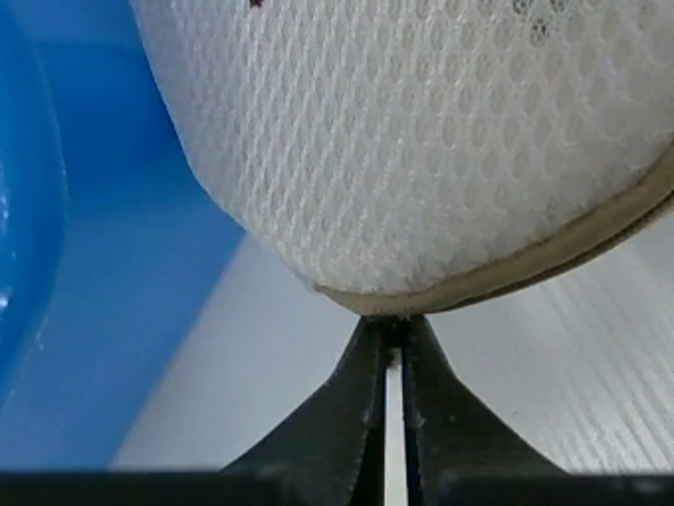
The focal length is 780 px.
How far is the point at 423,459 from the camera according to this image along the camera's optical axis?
0.082 meters

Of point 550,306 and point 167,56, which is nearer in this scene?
point 167,56

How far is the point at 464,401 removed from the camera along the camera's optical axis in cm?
10.1

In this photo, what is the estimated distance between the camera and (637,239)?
0.192 m

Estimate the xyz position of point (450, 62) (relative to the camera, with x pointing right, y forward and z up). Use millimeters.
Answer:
(16, 107, 27)

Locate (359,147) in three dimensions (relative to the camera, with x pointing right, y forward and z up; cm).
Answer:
(0.4, 12.2, 1.7)

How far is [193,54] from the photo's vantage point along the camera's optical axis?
0.489ft

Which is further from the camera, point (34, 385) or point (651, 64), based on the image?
point (34, 385)

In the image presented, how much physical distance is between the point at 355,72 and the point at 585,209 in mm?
41

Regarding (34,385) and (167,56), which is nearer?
(167,56)

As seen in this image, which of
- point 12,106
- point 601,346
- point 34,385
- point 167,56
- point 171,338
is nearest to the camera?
point 12,106

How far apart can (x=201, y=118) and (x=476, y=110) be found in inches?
2.53

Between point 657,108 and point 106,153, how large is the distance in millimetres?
108

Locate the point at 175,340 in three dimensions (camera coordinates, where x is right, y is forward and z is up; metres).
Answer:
(-0.054, 0.271, -0.029)

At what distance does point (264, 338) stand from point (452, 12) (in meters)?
0.173

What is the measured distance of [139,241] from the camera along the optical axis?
18.6 centimetres

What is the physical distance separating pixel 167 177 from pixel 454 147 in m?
0.091

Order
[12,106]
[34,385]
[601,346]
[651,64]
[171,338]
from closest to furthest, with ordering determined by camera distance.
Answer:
[651,64] < [12,106] < [34,385] < [601,346] < [171,338]

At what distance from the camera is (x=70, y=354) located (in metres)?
0.190

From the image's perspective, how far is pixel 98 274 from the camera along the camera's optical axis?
176 mm

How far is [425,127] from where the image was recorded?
112mm

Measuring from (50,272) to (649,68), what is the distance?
9.6 centimetres

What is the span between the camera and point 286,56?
0.130 metres
